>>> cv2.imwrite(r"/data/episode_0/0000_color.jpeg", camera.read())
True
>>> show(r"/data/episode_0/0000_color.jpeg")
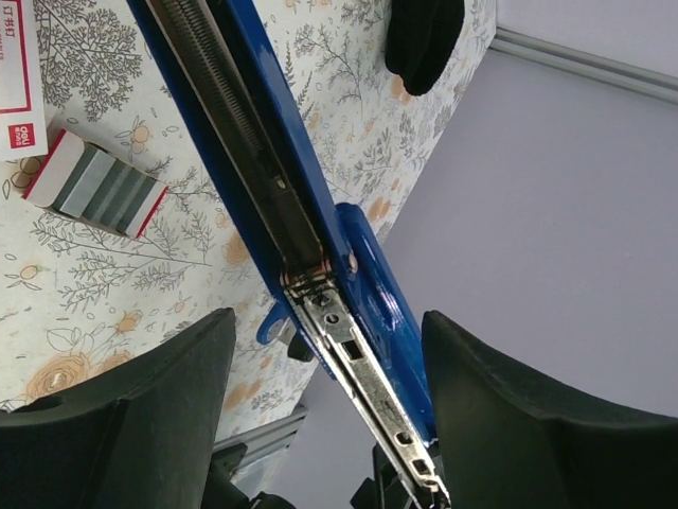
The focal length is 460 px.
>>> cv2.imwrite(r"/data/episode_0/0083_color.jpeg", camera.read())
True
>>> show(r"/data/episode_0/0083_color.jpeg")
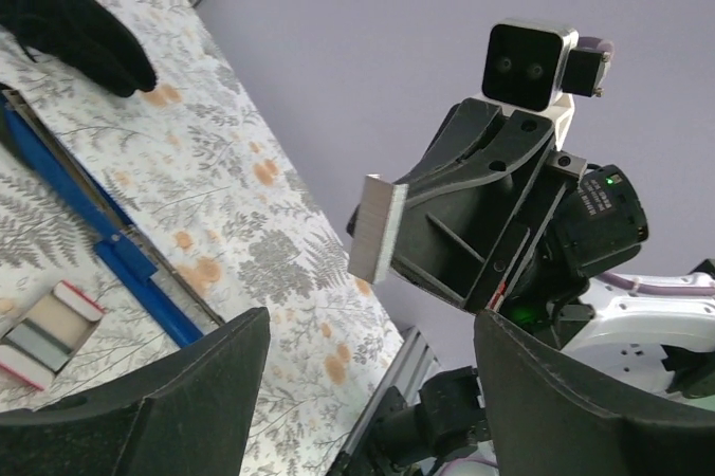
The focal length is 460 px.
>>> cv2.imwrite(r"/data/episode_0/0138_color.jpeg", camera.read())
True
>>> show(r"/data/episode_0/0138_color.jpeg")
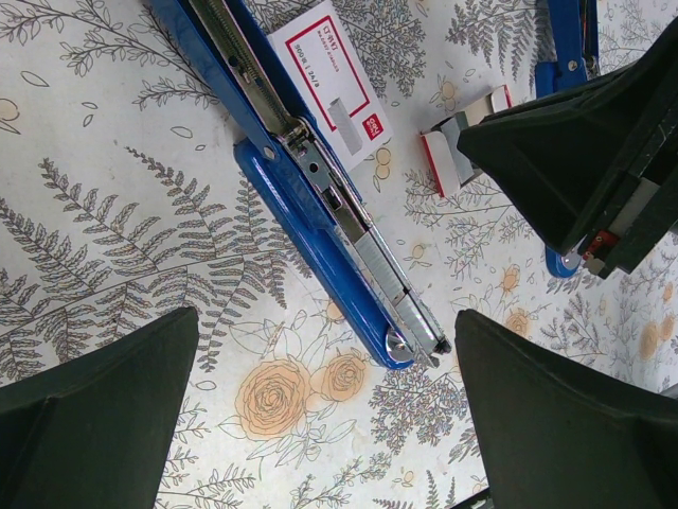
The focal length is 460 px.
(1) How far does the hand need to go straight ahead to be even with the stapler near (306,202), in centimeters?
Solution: 6.1
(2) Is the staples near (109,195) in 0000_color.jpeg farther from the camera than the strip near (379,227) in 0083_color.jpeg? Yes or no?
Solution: yes
